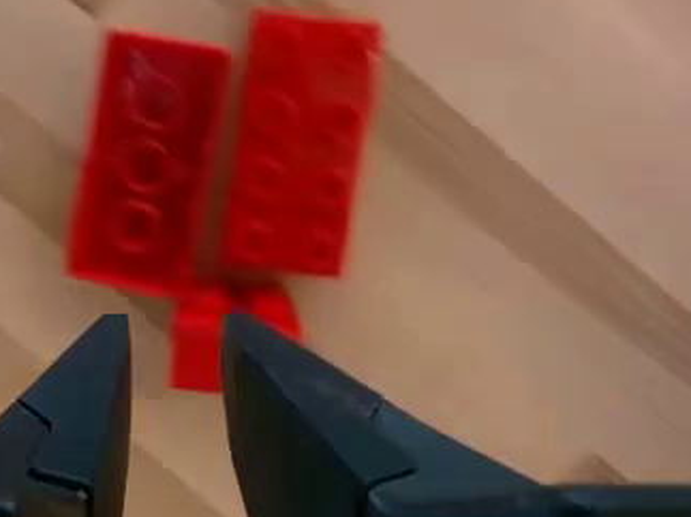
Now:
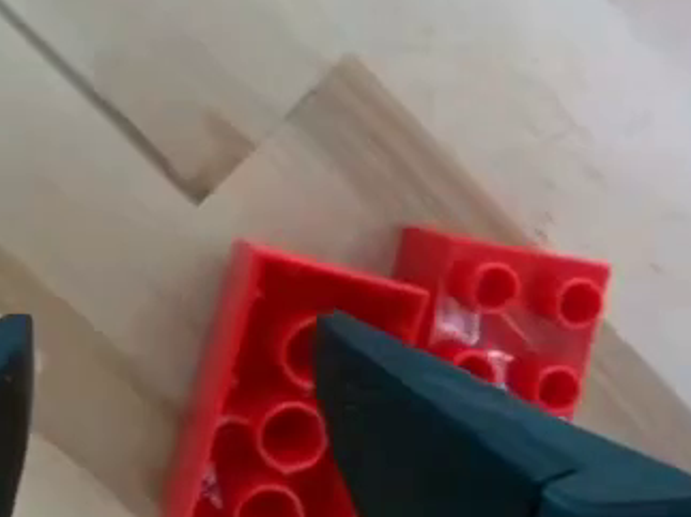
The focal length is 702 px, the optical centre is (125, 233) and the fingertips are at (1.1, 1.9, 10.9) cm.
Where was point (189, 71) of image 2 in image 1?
out of view
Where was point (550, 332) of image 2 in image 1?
[337, 79]
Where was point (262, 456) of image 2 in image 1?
[127, 182]
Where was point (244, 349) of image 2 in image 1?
[117, 107]
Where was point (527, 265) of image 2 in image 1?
[320, 32]
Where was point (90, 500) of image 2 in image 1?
[21, 233]
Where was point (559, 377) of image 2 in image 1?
[343, 110]
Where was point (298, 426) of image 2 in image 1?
[154, 159]
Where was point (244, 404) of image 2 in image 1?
[116, 147]
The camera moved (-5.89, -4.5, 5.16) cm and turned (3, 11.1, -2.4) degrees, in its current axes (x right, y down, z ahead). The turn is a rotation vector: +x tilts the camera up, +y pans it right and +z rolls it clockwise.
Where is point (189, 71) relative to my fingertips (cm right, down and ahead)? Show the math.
In image 1: out of view, so can't triangulate
Depth by eye ≈ 14.1 cm
Right of the camera = (x − centre x) × depth / focal length = (189 − 125) × 14.1 / 702 = 1.3 cm
Down from the camera = (y − centre y) × depth / focal length = (71 − 233) × 14.1 / 702 = -3.3 cm
From the fingertips = (right, down, depth) − fingertips = (1.3, -3.3, 14.1) − (1.1, 1.9, 10.9) = (0.2, -5.2, 3.2) cm
Between the fingers? no
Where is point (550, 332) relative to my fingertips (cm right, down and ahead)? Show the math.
In image 1: (337, 79)
Lens distortion: small
Corrected for the turn = (337, 79) rotated by (-3, -11.1, 2.4) degrees = (199, 128)
Parallax in x = 199 − 550 = -351 px
Pixels from centre = 199 − 125 = 74 px
Depth = (focal length × move right − pixels from centre × move ahead) / parallax = (702 × (-5.89) − 74 × 5.16) / (-351) = (-4134.78 − 381.84) / (-351) = -4516.62 / (-351) = 12.9 cm
Right of the camera ≈ 8.0 cm
Down from the camera ≈ 1.8 cm
From the fingertips = (right, down, depth) − fingertips = (8.0, 1.8, 12.9) − (1.1, 1.9, 10.9) = (6.9, -0.1, 2.0) cm
Between the fingers? no
